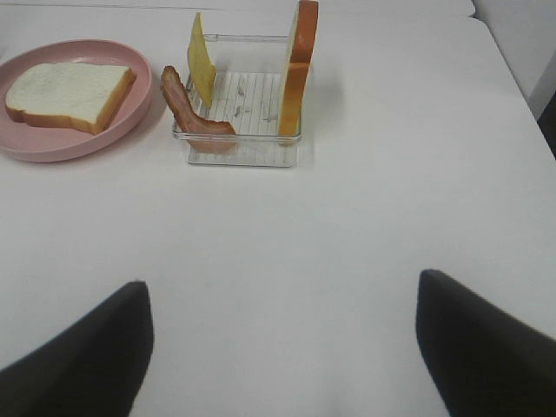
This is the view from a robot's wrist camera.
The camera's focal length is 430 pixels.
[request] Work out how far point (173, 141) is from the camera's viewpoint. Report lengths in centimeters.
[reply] Approximately 50.1 centimeters.
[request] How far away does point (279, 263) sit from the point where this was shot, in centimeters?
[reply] Point (279, 263) sits about 39.8 centimeters away.
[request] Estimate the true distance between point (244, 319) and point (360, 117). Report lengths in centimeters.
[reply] About 28.5 centimeters.
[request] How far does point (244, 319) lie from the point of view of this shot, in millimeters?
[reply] It's 364 millimeters away.
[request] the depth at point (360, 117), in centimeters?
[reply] Close to 52.6 centimeters.
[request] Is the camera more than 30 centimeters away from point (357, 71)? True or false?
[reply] True.
